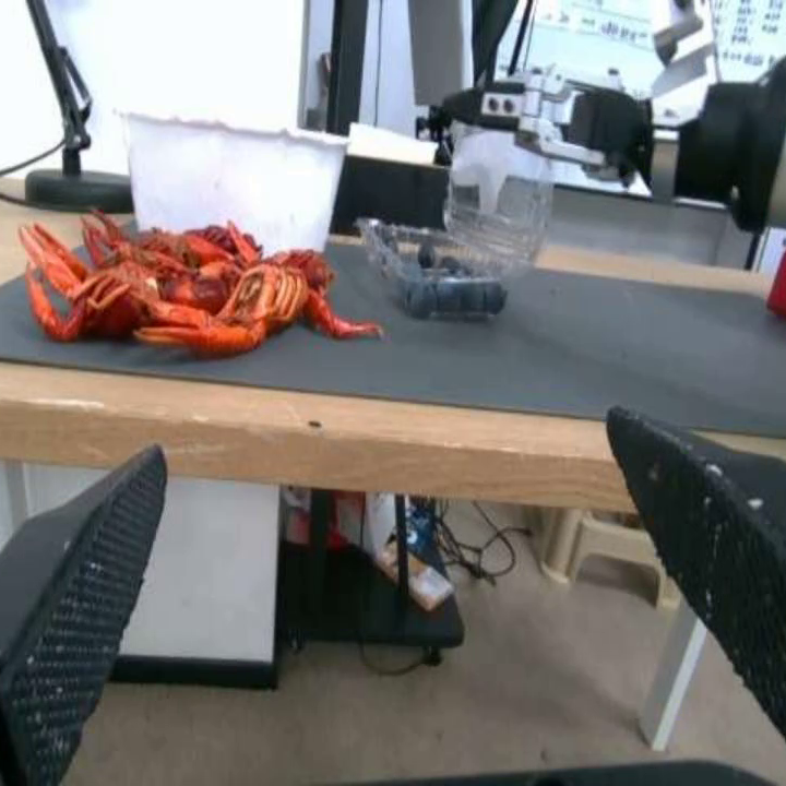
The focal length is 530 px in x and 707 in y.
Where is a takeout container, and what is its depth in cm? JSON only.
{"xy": [199, 173], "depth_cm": 44.5}
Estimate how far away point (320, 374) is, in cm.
28.5
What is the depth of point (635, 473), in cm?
11.0
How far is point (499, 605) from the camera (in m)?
1.412
